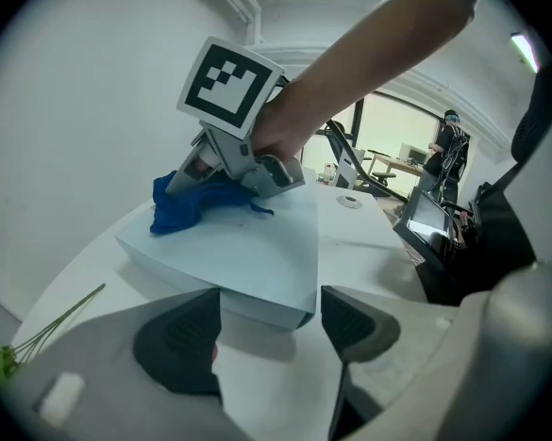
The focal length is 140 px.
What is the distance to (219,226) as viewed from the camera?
140 millimetres

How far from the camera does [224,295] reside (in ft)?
0.35

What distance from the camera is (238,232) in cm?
13.6

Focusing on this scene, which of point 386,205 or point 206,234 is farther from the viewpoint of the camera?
point 386,205

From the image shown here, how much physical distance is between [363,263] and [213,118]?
9.47 inches

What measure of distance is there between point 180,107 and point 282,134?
0.305 ft

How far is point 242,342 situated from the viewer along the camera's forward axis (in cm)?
10.5

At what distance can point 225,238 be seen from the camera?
0.13 meters

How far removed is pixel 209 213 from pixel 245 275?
0.310 feet

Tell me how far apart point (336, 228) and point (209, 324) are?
0.772ft

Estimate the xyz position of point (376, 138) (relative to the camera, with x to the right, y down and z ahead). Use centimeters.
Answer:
(186.9, -149.9, 208.5)

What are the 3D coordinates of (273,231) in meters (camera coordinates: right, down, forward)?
(-0.003, 0.011, 0.141)

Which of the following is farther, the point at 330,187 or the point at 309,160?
the point at 309,160

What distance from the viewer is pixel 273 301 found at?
0.284 feet

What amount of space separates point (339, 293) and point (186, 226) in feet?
0.49

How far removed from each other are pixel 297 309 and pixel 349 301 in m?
0.04

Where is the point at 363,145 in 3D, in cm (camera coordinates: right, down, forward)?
(163.3, -137.3, 221.7)

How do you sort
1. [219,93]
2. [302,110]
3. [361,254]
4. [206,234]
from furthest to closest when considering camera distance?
[361,254], [206,234], [302,110], [219,93]

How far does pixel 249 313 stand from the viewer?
0.341 ft

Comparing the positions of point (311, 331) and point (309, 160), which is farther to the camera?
point (309, 160)

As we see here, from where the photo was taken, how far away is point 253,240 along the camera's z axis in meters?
0.13

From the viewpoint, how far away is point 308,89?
93 millimetres

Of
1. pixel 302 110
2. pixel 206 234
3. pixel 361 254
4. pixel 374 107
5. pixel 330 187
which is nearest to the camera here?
pixel 302 110
